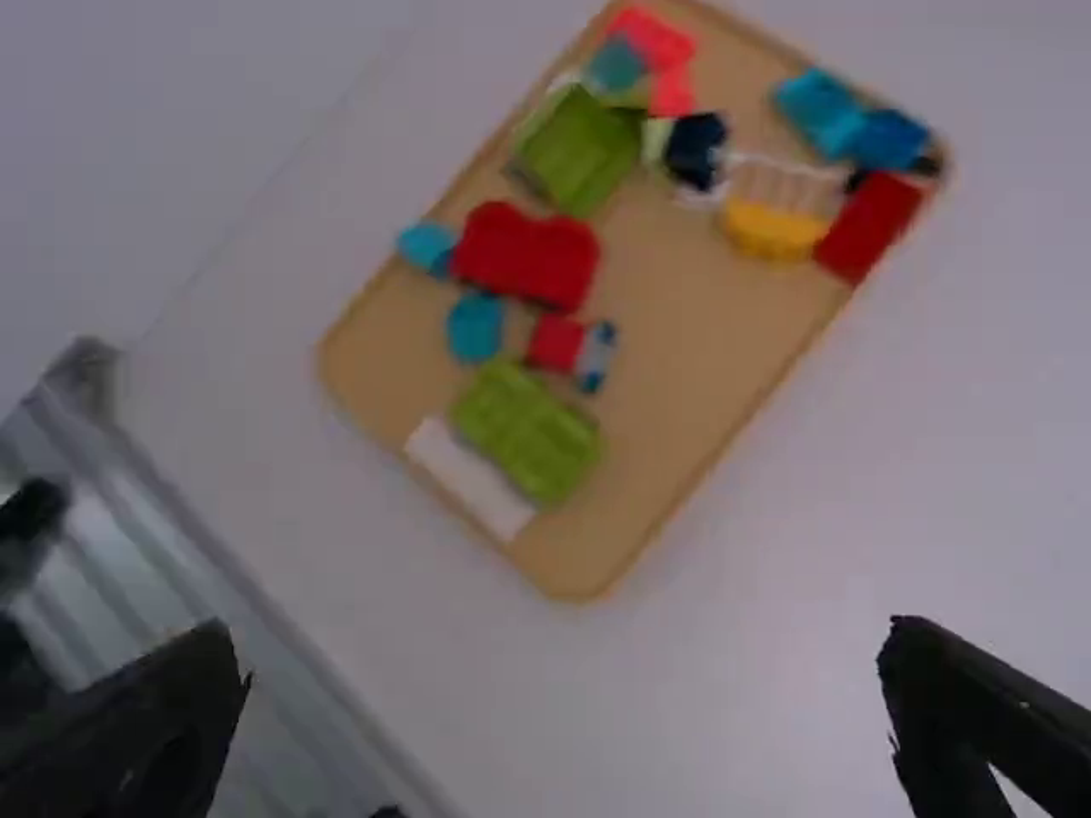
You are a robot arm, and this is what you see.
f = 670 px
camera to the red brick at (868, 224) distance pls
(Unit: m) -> approximately 0.400 metres
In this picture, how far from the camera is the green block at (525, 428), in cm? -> approximately 41.4 centimetres
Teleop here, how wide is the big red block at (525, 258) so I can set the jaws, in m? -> approximately 0.054 metres
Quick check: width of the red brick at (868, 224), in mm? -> approximately 37 millimetres
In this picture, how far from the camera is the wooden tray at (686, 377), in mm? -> approximately 424 millimetres
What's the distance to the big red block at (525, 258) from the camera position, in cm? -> approximately 43.3 centimetres
